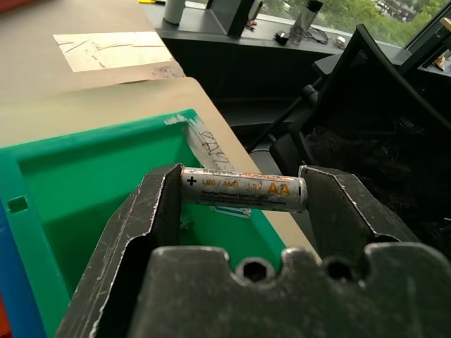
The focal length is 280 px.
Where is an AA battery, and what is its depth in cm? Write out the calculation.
Location: (219, 186)
Opposite edges: (182, 184), (307, 196)
Apparent size = sqrt((307 - 182)**2 + (196 - 184)**2) = 126 px
Actual size ~ 4.5 cm
Distance from the camera = focal length * actual size / apparent size = 280 * 4.5 / 126 = 10.0 cm
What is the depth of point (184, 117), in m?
0.202
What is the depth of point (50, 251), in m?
0.119
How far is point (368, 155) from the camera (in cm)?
79.7
